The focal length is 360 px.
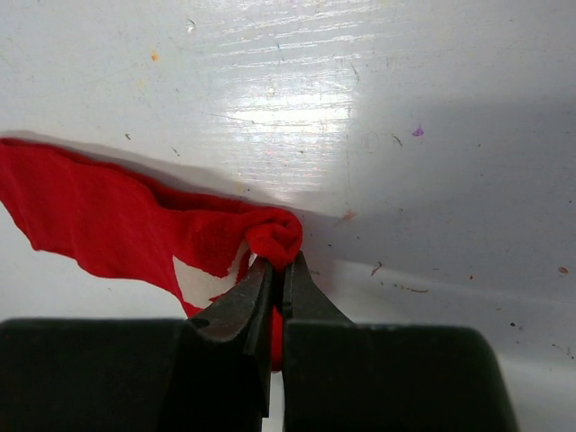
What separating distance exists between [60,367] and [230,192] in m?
0.124

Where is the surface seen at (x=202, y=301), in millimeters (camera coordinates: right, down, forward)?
(-45, 42, 171)

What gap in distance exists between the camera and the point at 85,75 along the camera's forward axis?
0.147 m

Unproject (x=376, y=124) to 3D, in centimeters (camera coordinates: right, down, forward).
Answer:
(2.6, -2.8, 11.2)

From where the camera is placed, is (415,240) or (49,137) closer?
(415,240)

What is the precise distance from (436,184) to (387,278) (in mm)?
49

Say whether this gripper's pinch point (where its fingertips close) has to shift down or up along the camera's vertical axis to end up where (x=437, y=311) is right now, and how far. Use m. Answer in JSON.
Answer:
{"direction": "down", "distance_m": 0.022}

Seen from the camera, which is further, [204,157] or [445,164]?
[204,157]

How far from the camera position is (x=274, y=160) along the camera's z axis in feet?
0.442

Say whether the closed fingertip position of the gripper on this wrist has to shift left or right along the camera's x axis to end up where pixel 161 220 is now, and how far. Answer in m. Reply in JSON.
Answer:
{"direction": "left", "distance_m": 0.055}

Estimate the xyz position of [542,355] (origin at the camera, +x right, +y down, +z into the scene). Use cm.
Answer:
(9.8, 5.6, 13.9)

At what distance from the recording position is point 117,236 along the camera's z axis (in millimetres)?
194

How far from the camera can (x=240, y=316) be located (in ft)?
0.261

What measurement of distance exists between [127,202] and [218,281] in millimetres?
61

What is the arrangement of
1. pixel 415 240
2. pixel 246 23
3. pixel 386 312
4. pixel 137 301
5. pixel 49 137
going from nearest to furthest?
pixel 246 23 < pixel 415 240 < pixel 386 312 < pixel 49 137 < pixel 137 301

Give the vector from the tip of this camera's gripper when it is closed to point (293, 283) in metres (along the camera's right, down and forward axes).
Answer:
(0.005, 0.002, -0.045)

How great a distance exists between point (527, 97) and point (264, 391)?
0.331 feet

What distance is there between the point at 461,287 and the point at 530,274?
24 mm

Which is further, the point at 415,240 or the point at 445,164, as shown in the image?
the point at 415,240

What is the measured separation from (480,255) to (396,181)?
0.132 feet

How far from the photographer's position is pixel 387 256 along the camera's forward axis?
0.460 feet

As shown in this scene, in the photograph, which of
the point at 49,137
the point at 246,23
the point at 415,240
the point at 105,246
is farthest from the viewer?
the point at 105,246

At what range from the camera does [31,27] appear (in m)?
0.143

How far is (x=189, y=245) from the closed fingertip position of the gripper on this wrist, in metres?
0.041

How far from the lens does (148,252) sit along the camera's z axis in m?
0.189

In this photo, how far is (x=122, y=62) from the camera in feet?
0.446

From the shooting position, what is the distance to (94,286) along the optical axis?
0.853 feet
